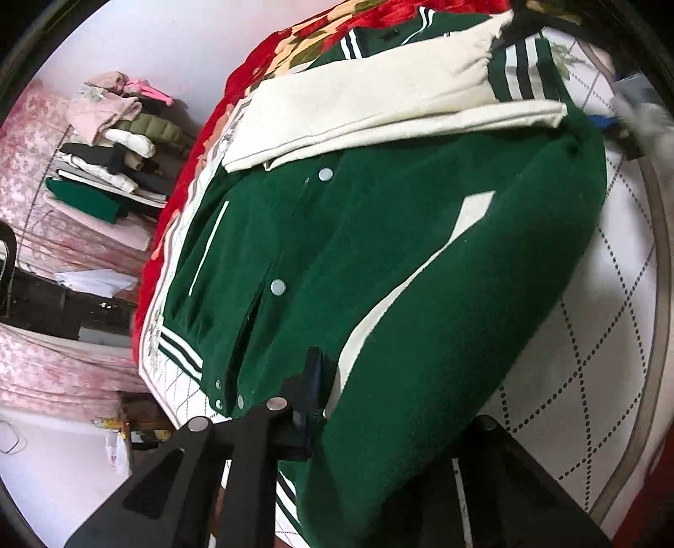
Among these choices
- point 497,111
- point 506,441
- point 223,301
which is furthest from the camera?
point 223,301

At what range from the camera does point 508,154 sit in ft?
0.458

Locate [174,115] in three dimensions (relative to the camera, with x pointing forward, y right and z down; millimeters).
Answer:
(1135, -1071, -1085)

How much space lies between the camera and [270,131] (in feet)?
0.995

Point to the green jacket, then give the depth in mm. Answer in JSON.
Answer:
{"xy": [379, 236], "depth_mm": 183}

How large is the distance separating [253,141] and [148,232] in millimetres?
1280

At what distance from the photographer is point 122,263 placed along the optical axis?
3.735 feet

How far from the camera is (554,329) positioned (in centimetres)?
10.7

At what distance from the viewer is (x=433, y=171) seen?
0.174m

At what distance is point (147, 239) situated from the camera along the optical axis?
3.739ft

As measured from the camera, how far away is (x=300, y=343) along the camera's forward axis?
194 mm

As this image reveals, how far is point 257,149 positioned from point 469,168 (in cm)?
27.6

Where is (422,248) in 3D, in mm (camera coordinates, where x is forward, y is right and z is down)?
(162, 54, -22)

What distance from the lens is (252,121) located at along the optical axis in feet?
1.087

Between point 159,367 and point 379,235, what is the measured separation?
0.493 metres

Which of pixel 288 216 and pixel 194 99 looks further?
pixel 194 99

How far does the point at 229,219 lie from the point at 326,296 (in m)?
0.221

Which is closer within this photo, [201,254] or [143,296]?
[201,254]
